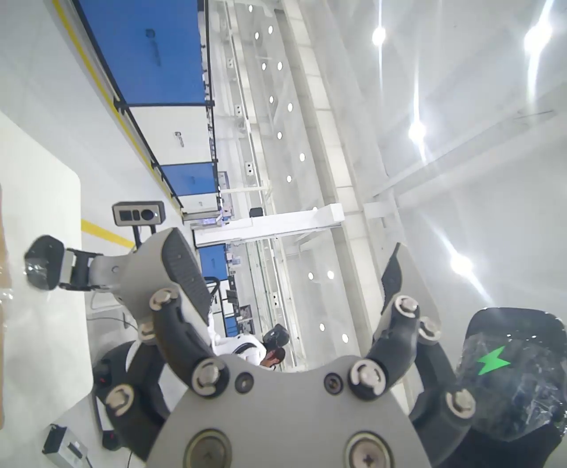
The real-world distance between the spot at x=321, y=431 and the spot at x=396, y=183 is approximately 17 ft.
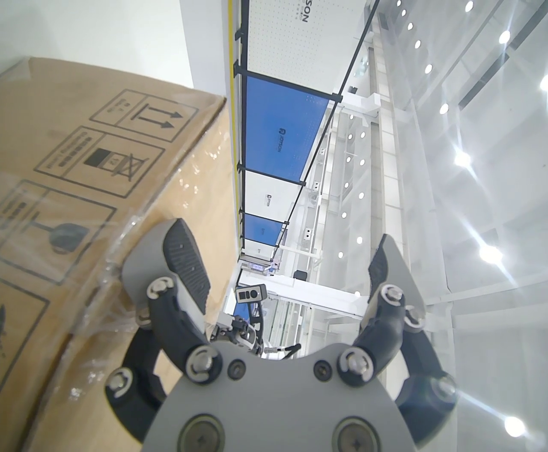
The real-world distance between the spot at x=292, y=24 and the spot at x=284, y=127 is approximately 3 ft.
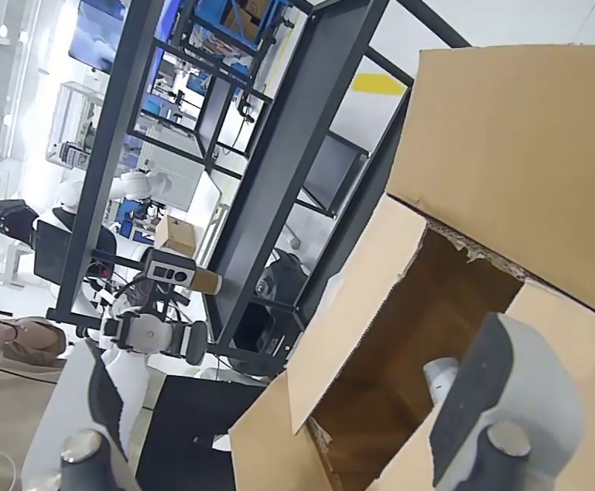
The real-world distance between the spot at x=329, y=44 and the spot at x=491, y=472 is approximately 3 ft.
